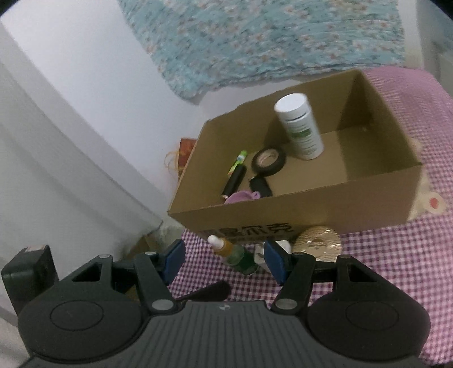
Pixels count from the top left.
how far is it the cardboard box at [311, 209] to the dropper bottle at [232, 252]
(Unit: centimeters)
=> Just about 9.9 cm.
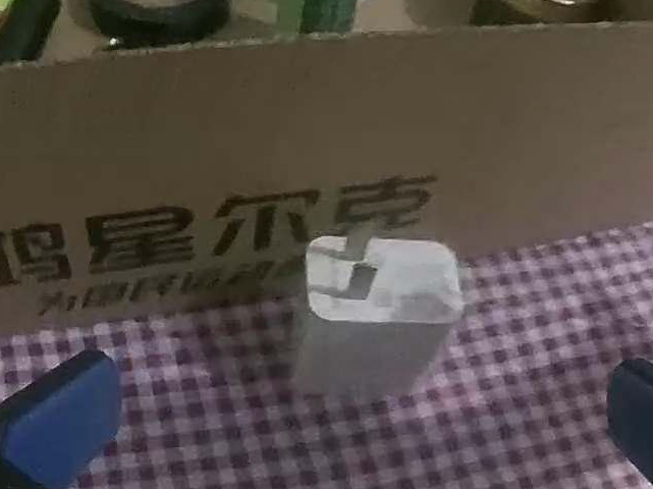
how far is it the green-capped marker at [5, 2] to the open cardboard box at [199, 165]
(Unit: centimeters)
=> Just about 16.6 cm.
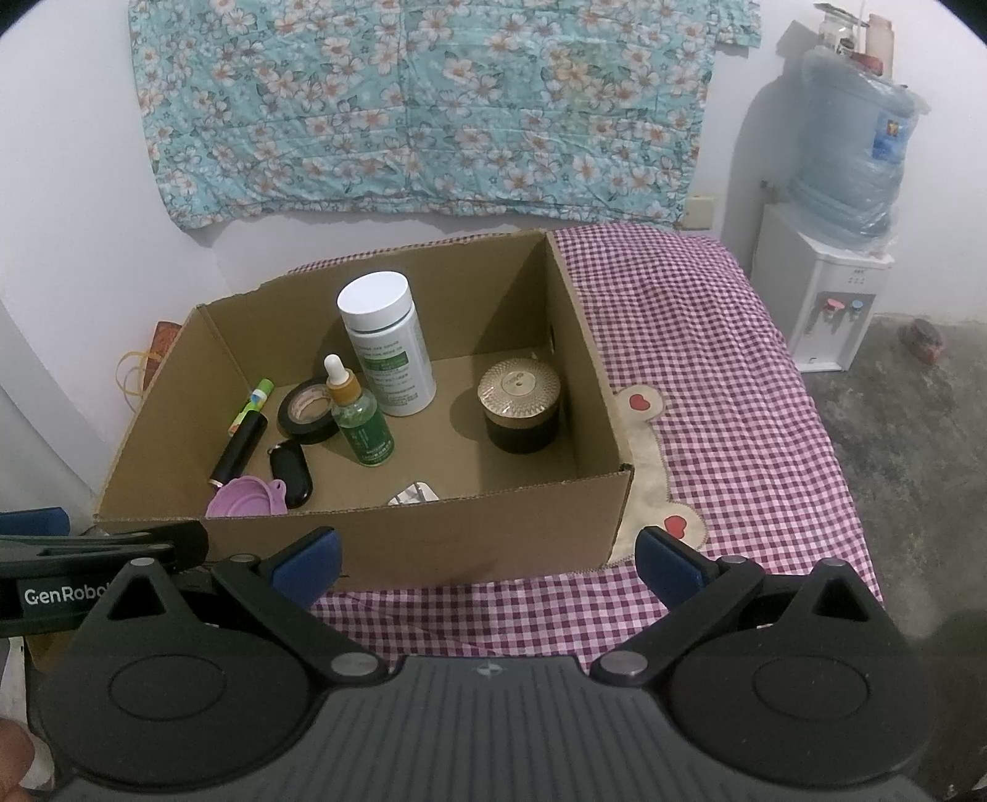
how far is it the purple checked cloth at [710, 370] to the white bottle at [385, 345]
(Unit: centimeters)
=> Just about 25.3 cm.
